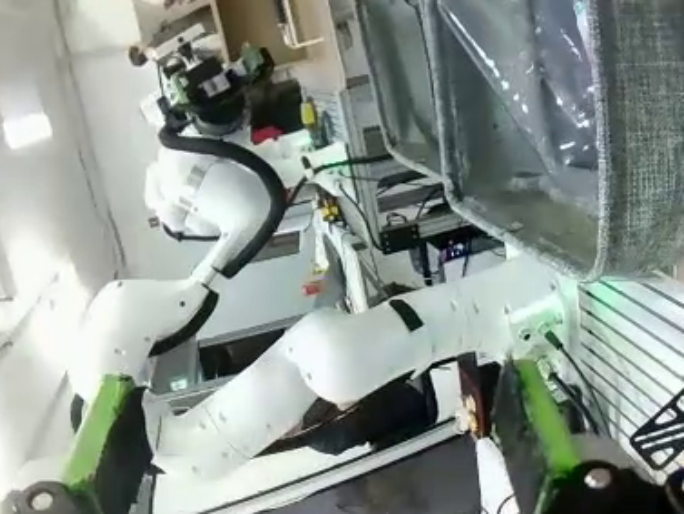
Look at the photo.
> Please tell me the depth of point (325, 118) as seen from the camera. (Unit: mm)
That's 2537 mm.
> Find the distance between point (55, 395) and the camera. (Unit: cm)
340.2 cm.
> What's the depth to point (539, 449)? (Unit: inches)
The depth is 4.5 in.
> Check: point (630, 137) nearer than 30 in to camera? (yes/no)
yes
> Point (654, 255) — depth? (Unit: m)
0.328 m, roughly.
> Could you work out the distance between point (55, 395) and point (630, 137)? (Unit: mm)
Roughly 3659 mm.
